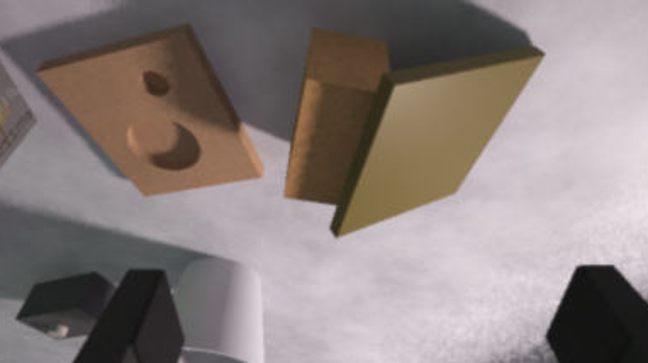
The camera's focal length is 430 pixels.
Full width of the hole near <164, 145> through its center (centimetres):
4.0
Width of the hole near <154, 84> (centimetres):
1.4
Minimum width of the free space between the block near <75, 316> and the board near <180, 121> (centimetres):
13.7
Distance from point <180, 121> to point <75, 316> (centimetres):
23.0
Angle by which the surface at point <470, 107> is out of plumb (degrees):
58
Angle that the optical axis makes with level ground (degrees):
42
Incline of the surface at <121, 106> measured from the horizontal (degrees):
0
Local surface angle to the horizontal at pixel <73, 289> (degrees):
90
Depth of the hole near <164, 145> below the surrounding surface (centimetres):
0.7
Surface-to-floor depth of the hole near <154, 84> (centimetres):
0.7
